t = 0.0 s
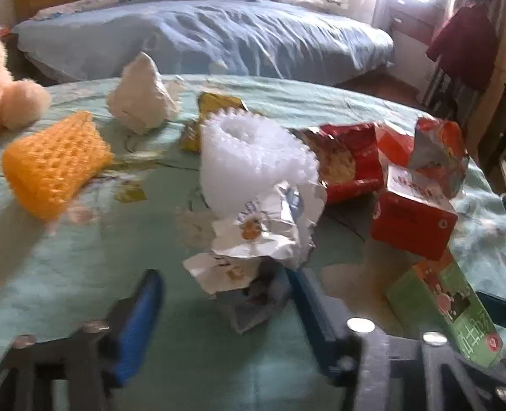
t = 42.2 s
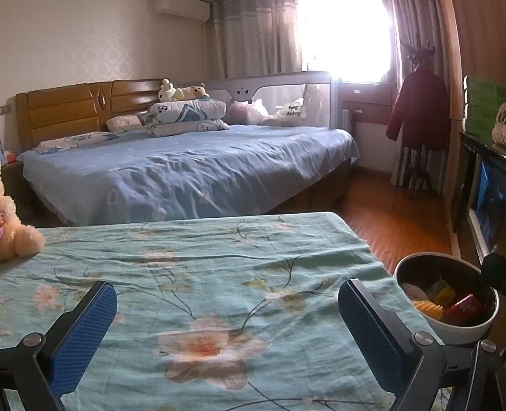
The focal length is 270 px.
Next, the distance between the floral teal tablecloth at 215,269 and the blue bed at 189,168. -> 425 mm
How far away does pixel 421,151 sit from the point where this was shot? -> 2087 mm
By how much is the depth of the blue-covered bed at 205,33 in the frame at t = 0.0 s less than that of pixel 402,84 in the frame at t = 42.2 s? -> 1393 mm
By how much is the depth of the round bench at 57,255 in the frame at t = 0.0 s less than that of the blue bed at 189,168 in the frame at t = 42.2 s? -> 597 mm
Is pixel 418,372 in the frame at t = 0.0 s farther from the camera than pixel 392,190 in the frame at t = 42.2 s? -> no
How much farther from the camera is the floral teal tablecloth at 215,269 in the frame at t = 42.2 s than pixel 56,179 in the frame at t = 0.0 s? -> 240 mm
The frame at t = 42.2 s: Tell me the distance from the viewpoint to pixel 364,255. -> 390 mm
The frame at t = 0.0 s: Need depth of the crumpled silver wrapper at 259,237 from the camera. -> 96 mm
